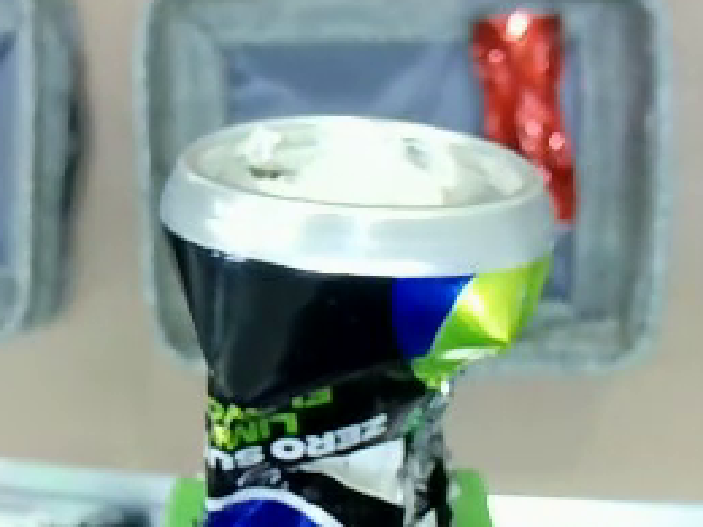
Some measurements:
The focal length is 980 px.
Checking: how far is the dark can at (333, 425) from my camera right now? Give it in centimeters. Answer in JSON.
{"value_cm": 11.5}
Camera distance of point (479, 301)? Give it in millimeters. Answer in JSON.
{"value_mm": 113}
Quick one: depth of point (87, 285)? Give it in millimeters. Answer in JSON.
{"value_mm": 627}
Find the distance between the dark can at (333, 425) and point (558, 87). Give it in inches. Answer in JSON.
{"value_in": 18.7}
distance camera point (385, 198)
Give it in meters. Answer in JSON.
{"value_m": 0.112}
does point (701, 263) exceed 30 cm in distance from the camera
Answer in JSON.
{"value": true}
